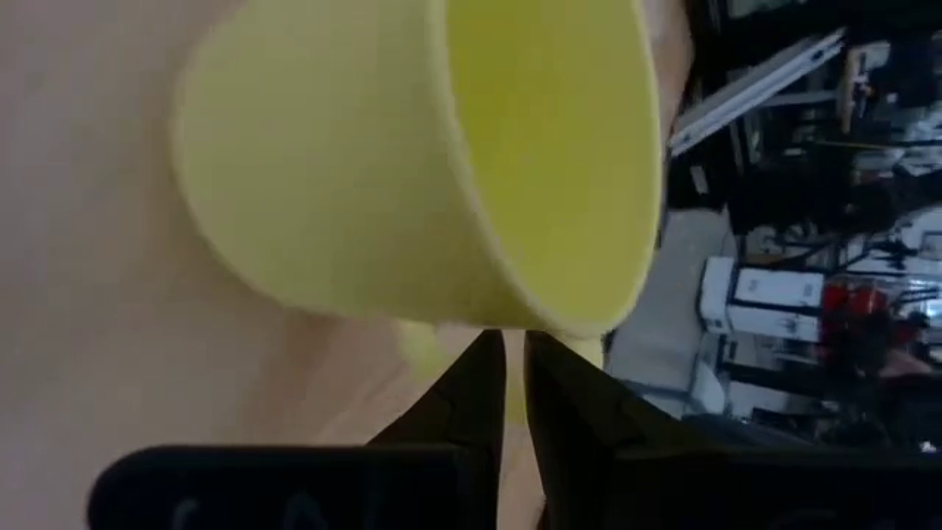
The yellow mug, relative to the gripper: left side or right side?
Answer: left
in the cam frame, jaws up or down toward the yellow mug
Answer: up
